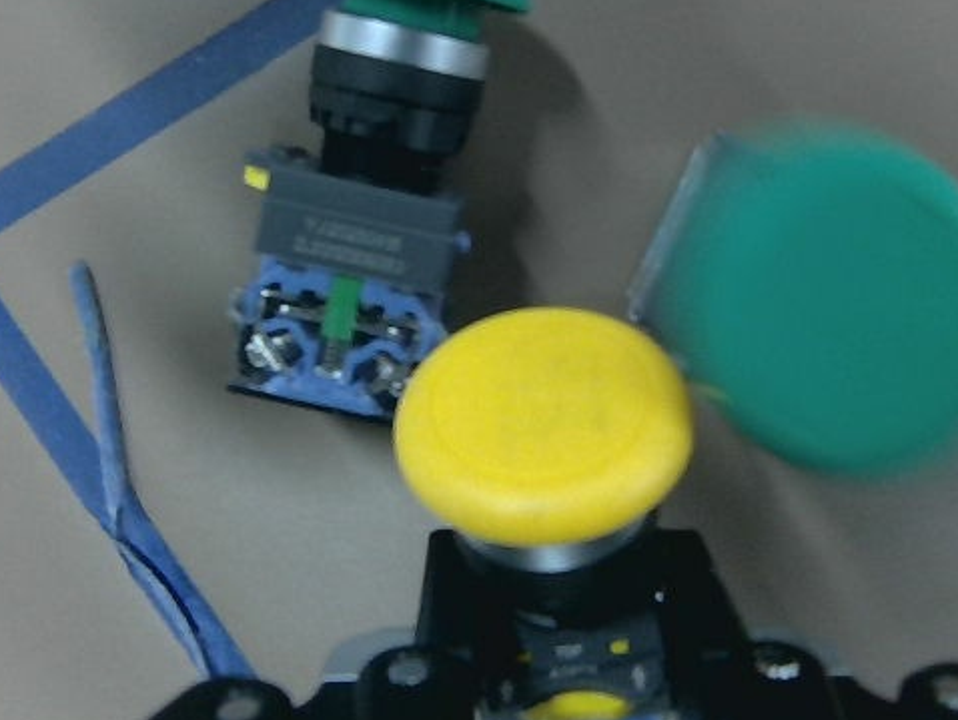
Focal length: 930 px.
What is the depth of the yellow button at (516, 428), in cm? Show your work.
Physical size ≈ 4.2 cm
Endpoints: (395, 437), (691, 416)
Size in pixels = sqrt((691 - 395)^2 + (437 - 416)^2) = 297 px
Distance = focal length * physical size / size in pixels = 930 * 4.2 / 297 = 13.2 cm
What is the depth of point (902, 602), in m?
0.19
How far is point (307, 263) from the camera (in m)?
0.15
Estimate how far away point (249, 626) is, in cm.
19.2
